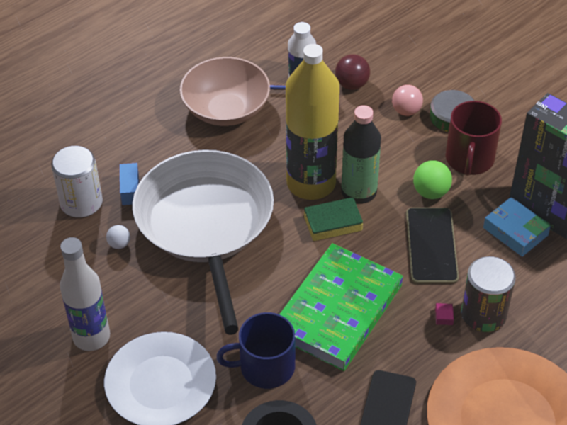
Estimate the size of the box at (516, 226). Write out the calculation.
Physical size ≈ 9.2 cm
Edge pixels: (494, 210), (538, 242)
Apparent size = √((538 - 494)² + (242 - 210)²) = 54 px
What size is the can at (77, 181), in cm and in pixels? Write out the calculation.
Physical size ≈ 12.5 cm
Edge pixels: (69, 146), (85, 216)
Apparent size = √((85 - 69)² + (216 - 146)²) = 72 px
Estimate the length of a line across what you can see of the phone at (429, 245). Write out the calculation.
Physical size ≈ 7.7 cm
Edge pixels: (409, 247), (454, 243)
Apparent size = √((454 - 409)² + (247 - 243)²) = 45 px
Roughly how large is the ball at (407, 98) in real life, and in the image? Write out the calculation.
Physical size ≈ 5.4 cm
Edge pixels: (407, 85), (407, 115)
Apparent size = 115 - 85 = 30 px
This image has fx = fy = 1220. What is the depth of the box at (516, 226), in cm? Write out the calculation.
Distance = focal length · physical size / apparent size = 1220 · 9.2 / 54 = 207.9 cm
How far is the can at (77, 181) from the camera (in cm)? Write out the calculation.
Distance = focal length · physical size / apparent size = 1220 · 12.5 / 72 = 211.8 cm
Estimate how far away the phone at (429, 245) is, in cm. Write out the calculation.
Distance = focal length · physical size / apparent size = 1220 · 7.7 / 45 = 208.8 cm
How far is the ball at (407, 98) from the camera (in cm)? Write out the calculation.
Distance = focal length · physical size / apparent size = 1220 · 5.4 / 30 = 219.6 cm
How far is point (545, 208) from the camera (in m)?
2.060
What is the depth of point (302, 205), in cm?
212.6
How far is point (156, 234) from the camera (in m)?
2.081
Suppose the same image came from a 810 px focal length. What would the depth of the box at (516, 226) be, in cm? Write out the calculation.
Distance = focal length · physical size / apparent size = 810 · 9.2 / 54 = 138.0 cm
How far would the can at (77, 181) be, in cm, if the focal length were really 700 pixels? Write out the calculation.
Distance = focal length · physical size / apparent size = 700 · 12.5 / 72 = 121.5 cm
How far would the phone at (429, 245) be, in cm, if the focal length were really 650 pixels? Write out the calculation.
Distance = focal length · physical size / apparent size = 650 · 7.7 / 45 = 111.2 cm
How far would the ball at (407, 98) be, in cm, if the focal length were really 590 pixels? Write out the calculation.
Distance = focal length · physical size / apparent size = 590 · 5.4 / 30 = 106.2 cm
